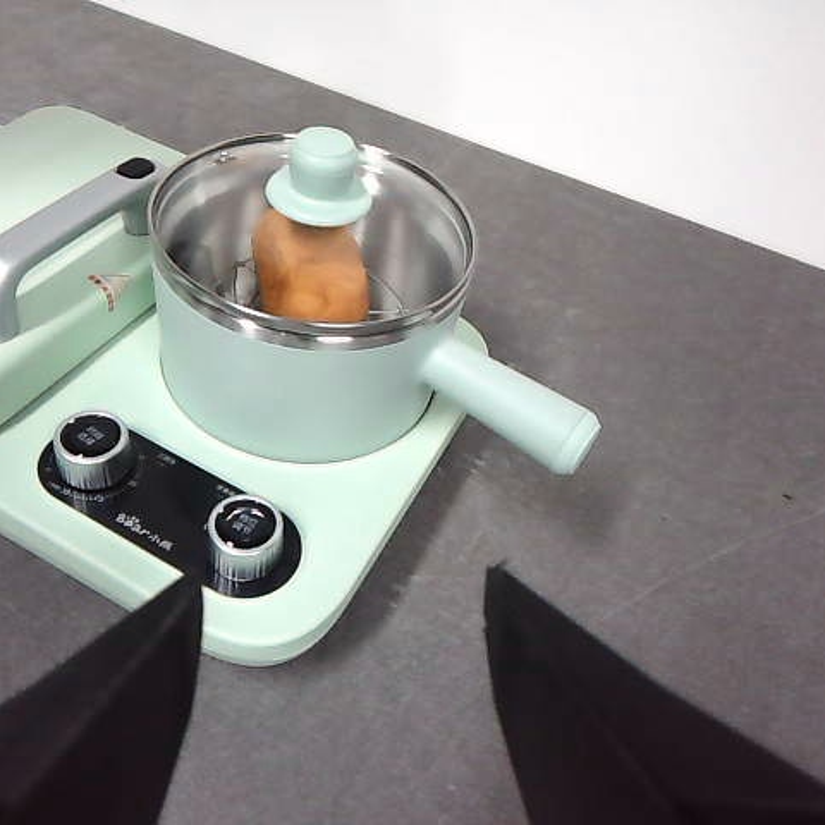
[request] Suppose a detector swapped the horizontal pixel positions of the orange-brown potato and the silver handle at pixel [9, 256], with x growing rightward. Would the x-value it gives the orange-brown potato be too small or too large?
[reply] too small
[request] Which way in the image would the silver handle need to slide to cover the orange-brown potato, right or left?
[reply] right
